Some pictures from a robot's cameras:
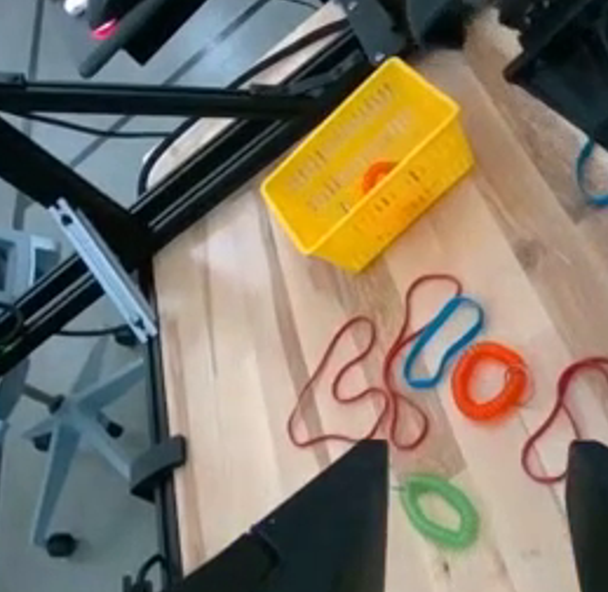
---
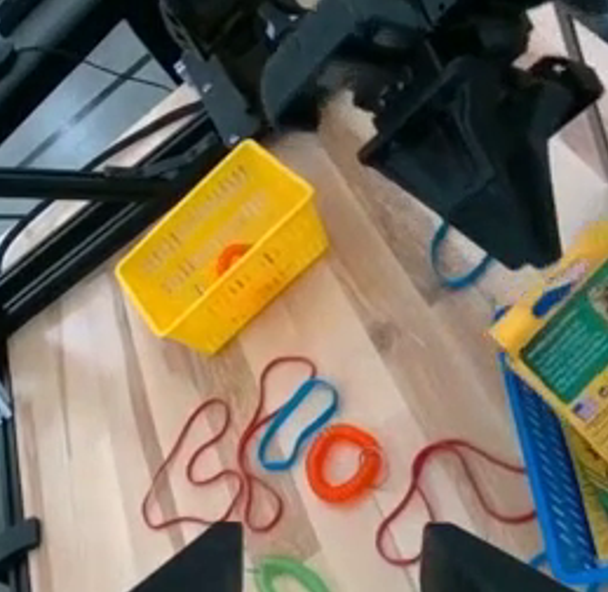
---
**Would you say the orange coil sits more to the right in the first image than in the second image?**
yes

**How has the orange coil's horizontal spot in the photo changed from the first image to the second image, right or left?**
left

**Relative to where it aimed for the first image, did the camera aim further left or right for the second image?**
right

